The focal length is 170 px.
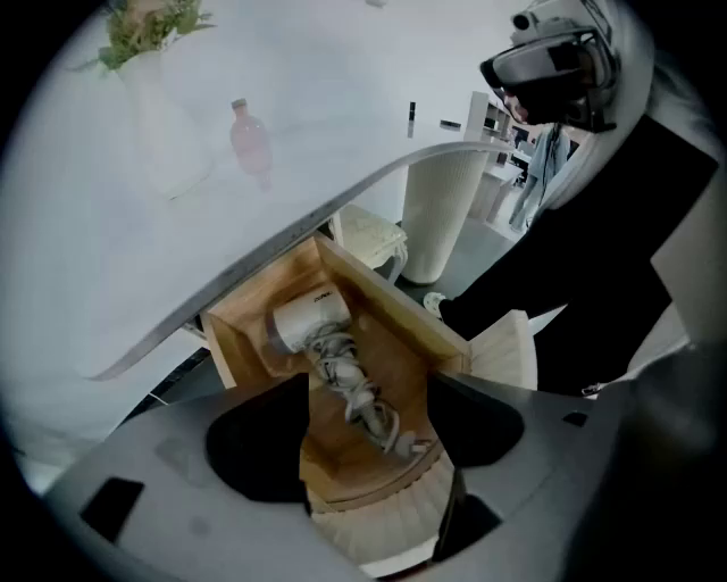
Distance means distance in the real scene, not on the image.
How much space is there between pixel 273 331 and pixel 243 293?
0.076 meters

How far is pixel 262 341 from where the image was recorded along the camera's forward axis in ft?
0.847

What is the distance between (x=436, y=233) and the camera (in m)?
0.650

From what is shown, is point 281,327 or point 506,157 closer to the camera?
point 281,327

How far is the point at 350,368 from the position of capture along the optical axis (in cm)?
18.7

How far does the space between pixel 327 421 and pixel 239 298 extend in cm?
21.6

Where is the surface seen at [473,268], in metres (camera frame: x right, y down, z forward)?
(0.725, -0.144, 1.060)

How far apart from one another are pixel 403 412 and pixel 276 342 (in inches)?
7.71

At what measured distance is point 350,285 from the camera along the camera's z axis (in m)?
0.269

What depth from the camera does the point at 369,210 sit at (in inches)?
33.61

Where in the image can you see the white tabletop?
(136, 249)

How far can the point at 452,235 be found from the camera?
65.3cm

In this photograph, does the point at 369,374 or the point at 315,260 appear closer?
the point at 369,374

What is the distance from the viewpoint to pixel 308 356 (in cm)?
24.7

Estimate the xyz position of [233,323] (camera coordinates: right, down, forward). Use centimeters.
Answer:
(-21.4, 5.4, 23.3)

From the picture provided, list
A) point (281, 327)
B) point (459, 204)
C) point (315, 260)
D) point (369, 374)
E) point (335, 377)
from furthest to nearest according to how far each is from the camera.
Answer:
point (459, 204) → point (315, 260) → point (369, 374) → point (281, 327) → point (335, 377)

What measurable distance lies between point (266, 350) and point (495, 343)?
0.308 meters

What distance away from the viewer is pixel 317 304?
0.735 ft
